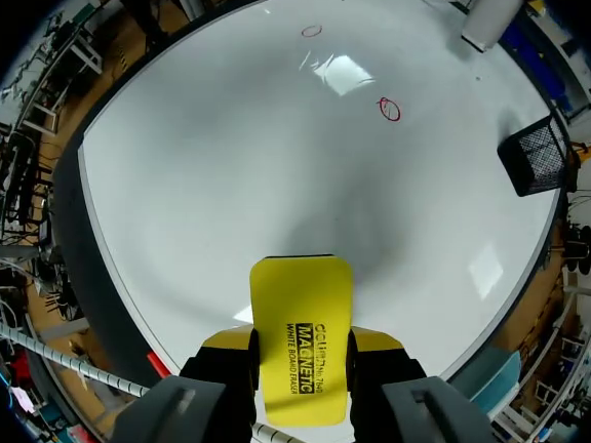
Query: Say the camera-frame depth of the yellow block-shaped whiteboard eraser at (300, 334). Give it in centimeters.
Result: 8.6
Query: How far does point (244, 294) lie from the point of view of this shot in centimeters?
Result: 17.0
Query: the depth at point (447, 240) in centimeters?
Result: 16.6
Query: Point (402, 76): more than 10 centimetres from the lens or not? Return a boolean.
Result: true
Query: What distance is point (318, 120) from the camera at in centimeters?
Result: 18.4
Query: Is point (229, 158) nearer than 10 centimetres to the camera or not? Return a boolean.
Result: false
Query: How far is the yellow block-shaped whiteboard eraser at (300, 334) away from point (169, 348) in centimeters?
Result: 17.5
